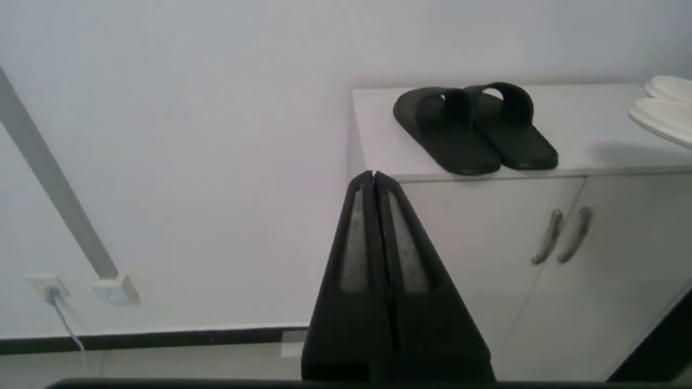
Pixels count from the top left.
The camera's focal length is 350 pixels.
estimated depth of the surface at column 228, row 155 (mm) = 569
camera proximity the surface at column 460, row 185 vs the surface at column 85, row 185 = surface at column 460, row 185
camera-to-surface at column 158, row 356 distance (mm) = 827
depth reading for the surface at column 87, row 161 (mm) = 556
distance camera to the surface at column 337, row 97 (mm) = 531
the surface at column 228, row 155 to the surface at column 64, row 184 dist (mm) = 276
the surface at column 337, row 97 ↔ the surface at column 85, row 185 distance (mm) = 440
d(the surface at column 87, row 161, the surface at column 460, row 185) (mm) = 564
